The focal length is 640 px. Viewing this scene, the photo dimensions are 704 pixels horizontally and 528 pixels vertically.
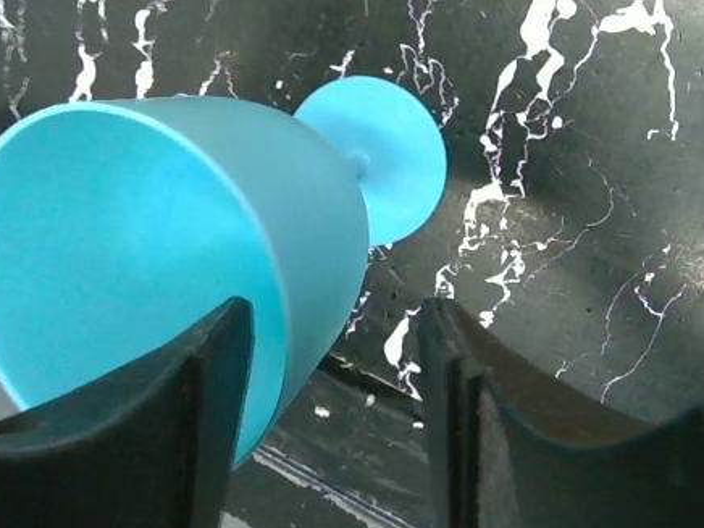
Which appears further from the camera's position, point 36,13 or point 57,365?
point 36,13

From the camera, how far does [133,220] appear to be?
0.17m

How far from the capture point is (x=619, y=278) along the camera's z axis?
258 mm

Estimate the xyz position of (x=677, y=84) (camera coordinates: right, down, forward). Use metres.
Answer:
(0.120, -0.066, 0.227)

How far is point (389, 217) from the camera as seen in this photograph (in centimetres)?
28.0

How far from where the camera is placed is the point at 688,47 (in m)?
0.22

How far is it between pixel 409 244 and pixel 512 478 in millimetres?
215

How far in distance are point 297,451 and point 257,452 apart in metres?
0.02

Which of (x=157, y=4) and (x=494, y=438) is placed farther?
(x=157, y=4)

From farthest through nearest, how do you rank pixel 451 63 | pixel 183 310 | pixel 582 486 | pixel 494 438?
pixel 451 63
pixel 183 310
pixel 494 438
pixel 582 486

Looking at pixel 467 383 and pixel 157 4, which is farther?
pixel 157 4

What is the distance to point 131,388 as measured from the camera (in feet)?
0.29

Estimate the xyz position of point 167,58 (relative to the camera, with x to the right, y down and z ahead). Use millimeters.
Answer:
(-86, -96, 293)

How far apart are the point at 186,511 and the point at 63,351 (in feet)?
0.27

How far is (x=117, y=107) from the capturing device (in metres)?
0.12

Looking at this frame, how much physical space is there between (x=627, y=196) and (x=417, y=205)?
0.09 meters

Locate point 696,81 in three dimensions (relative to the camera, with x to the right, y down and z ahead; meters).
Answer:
(0.126, -0.067, 0.225)

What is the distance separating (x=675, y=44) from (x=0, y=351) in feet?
0.77

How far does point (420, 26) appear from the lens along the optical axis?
251 mm

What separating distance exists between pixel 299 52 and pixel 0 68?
0.17 metres

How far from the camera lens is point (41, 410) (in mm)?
82

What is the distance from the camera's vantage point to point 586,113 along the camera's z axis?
0.790 feet

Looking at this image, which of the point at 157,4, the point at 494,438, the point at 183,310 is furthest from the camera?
the point at 157,4
